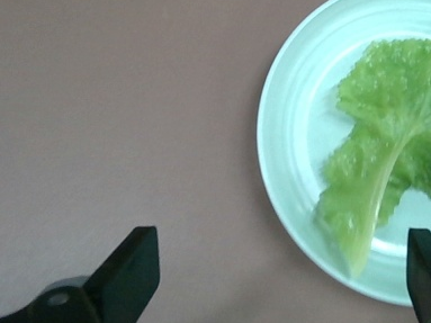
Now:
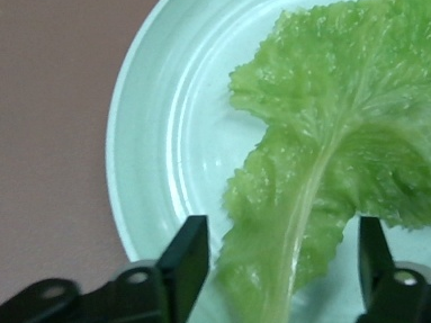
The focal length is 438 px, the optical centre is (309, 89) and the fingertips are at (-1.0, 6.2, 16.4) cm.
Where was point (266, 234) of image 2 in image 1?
[356, 195]
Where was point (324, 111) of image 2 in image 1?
[400, 120]
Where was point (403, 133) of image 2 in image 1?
out of view
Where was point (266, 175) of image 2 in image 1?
[354, 156]
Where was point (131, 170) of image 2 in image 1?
[268, 144]
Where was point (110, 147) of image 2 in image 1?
[259, 128]
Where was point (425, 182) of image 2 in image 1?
out of view
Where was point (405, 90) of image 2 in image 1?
out of view
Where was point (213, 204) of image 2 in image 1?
[315, 170]
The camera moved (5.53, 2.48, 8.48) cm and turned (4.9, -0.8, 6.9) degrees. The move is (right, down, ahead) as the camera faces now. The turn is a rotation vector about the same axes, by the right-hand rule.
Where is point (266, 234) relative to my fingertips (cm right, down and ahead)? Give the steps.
Same point in image 1: (356, 195)
Lens distortion: small
Corrected for the turn = (356, 195) rotated by (-4.9, 0.8, -6.9) degrees = (378, 229)
Parallax in x = 378 - 266 = 112 px
Pixels from centre = 378 - 309 = 69 px
Depth = (focal length * move right - pixels from centre * move ahead) / parallax = (438 * 5.53 - 69 * 8.48) / 112 = (2422.14 - 585.12) / 112 = 1837.02 / 112 = 16.4 cm
Right of the camera = (x - centre x) * depth / focal length = (266 - 309) * 16.4 / 438 = -1.6 cm
Down from the camera = (y - centre y) * depth / focal length = (234 - 89) * 16.4 / 438 = 5.4 cm
Offset = (right, down, depth) - fingertips = (-1.6, 5.4, 16.4) - (-1.0, 6.2, 16.4) = (-0.6, -0.8, 0.0) cm
Between the fingers? yes
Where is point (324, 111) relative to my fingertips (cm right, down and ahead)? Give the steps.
Same point in image 1: (400, 120)
Lens distortion: small
Corrected for the turn = (400, 120) rotated by (-4.9, 0.8, -6.9) degrees = (413, 146)
Parallax in x = 413 - 324 = 89 px
Pixels from centre = 413 - 309 = 104 px
Depth = (focal length * move right - pixels from centre * move ahead) / parallax = (438 * 5.53 - 104 * 8.48) / 89 = (2422.14 - 881.92) / 89 = 1540.22 / 89 = 17.3 cm
Right of the camera = (x - centre x) * depth / focal length = (324 - 309) * 17.3 / 438 = 0.6 cm
Down from the camera = (y - centre y) * depth / focal length = (111 - 89) * 17.3 / 438 = 0.9 cm
Offset = (right, down, depth) - fingertips = (0.6, 0.9, 17.3) - (-1.0, 6.2, 16.4) = (1.6, -5.3, 0.9) cm
Between the fingers? no
